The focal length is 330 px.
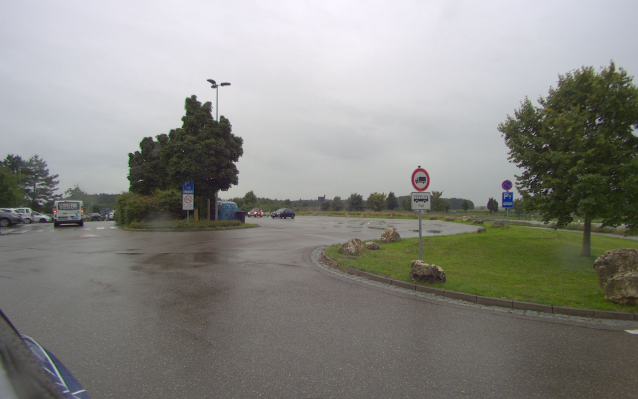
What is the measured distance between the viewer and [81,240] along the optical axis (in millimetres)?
15038

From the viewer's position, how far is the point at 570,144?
382 inches

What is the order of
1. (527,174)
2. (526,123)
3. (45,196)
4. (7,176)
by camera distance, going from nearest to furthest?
1. (527,174)
2. (526,123)
3. (7,176)
4. (45,196)

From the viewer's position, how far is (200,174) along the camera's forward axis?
63.4 feet

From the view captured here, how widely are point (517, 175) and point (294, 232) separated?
1121 centimetres

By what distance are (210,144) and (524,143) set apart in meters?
15.3

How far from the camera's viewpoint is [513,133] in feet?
37.7

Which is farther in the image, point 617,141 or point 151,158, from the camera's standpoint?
point 151,158

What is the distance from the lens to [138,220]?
21.8 m

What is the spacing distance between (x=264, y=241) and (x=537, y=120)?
1050 centimetres

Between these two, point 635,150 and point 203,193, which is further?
point 203,193

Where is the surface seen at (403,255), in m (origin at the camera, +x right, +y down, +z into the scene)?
(2.67, 1.66, 9.88)

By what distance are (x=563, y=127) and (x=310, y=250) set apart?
29.0ft

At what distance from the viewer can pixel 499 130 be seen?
11.7 m

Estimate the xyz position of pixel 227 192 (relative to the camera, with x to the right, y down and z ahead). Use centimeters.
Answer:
(-563, -36, 2145)

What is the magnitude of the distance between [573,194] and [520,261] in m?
2.35

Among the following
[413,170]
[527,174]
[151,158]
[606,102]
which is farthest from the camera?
[151,158]

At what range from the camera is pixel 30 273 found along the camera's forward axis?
7.35 metres

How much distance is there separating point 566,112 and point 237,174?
1659 cm

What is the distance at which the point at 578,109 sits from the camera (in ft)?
32.8

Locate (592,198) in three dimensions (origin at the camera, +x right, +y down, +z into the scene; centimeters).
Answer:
(709, 0, 843)

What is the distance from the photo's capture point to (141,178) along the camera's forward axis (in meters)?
27.4

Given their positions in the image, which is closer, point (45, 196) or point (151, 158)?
point (151, 158)
